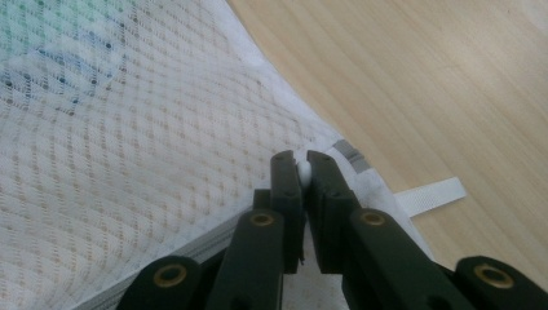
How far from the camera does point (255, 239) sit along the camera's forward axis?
0.203 feet

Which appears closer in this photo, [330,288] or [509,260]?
[330,288]

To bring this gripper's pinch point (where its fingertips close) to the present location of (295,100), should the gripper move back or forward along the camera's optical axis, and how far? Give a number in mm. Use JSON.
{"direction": "forward", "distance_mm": 23}

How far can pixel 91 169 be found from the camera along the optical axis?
0.120 metres

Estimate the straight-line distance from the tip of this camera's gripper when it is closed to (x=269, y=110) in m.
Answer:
0.036

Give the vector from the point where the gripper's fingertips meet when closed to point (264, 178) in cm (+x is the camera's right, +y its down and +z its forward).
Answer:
(-1.3, 0.4, 1.1)

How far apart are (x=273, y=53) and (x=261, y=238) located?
10.9cm

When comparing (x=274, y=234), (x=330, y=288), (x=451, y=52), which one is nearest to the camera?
(x=274, y=234)

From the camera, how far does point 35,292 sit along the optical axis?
0.107 metres

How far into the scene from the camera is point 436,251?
0.392ft

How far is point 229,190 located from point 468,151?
116 millimetres

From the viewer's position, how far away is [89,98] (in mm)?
126

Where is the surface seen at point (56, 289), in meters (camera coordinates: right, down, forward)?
(-0.083, 0.052, 0.107)

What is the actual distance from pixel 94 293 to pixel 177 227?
0.125 ft

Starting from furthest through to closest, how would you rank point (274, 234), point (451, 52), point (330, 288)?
point (451, 52) → point (330, 288) → point (274, 234)

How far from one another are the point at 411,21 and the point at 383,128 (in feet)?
0.230

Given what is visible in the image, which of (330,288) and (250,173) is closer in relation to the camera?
(330,288)

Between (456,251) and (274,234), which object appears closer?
(274,234)

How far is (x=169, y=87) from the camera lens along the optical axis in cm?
13.3

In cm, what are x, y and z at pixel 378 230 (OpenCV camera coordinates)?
(2.4, 1.7, 6.4)

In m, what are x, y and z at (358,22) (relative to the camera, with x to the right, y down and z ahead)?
(0.047, -0.073, 0.155)

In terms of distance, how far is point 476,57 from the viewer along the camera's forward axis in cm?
15.2

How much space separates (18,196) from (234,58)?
0.364 ft

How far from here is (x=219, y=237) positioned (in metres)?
0.106

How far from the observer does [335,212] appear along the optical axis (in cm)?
7.2

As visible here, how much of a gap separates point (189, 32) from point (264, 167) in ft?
0.260

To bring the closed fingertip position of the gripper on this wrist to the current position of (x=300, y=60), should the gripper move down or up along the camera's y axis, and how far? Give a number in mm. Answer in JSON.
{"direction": "up", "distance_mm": 56}
